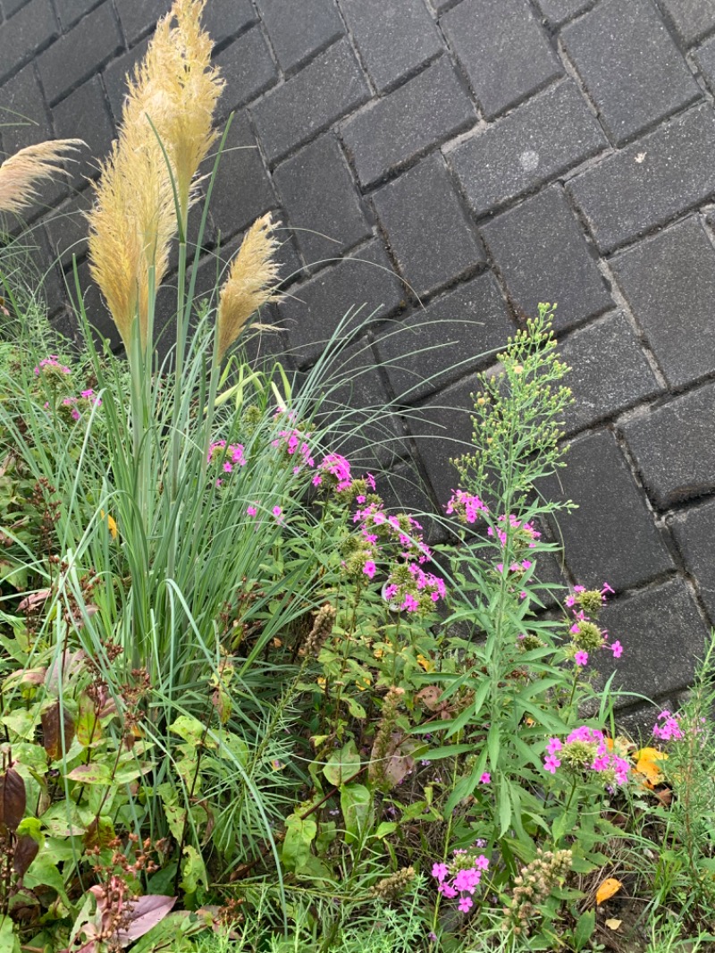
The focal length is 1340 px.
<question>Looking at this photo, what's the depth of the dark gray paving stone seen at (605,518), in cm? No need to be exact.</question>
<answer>191 cm.</answer>
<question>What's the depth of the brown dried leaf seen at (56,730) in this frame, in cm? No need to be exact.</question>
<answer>133 cm.</answer>
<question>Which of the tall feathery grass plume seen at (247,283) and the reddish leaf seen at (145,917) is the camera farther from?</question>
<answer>The tall feathery grass plume.</answer>
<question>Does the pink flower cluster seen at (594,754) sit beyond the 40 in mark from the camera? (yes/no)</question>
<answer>Yes.</answer>
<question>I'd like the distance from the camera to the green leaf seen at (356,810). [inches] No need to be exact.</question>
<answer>55 in.</answer>
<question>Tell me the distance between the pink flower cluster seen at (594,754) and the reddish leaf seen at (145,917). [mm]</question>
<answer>474 mm.</answer>
